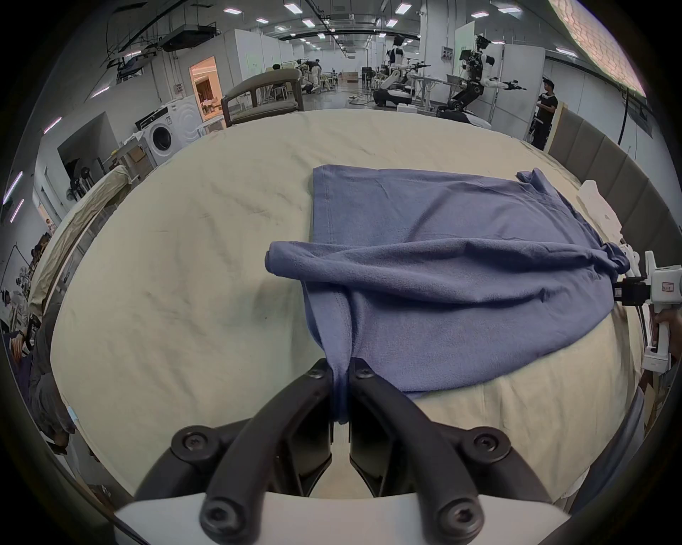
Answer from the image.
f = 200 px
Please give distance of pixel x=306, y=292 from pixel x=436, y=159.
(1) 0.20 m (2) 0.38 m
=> 2
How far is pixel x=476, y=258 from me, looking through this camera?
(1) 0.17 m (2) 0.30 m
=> 1
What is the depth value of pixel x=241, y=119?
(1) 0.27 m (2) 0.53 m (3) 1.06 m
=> 3
